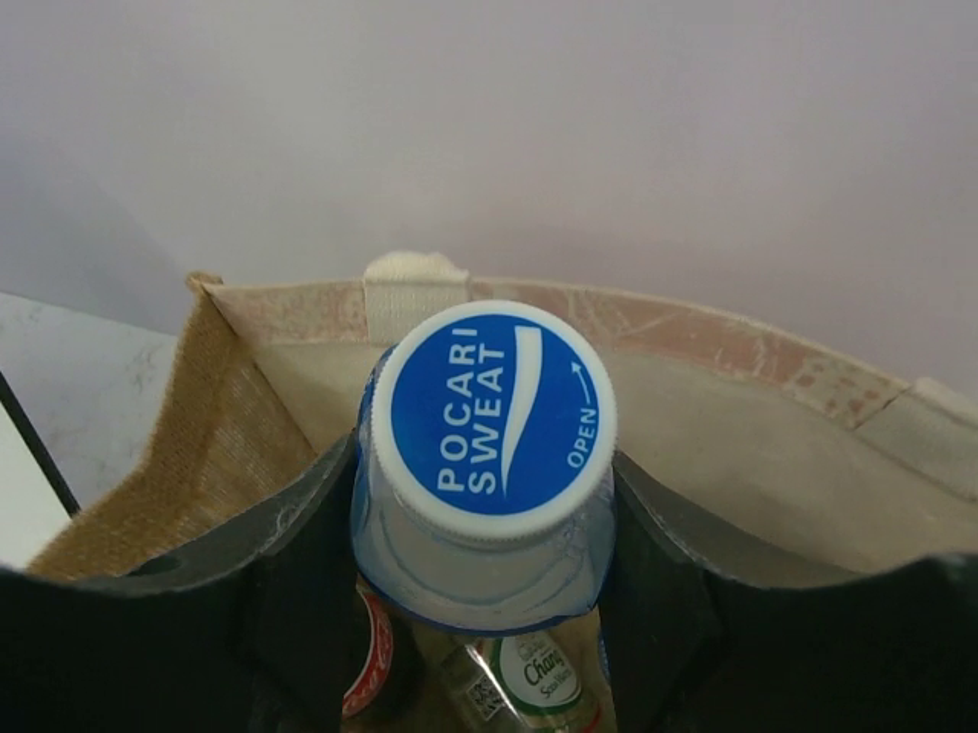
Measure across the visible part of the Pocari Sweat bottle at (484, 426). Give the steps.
Real size ≈ 5.9 cm
Edges: (478, 634), (489, 301)
Size in pixels = √((489 - 478)² + (634 - 301)²) = 333 px
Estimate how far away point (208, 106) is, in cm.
28.4
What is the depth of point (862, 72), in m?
0.18
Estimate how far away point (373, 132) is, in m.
0.27
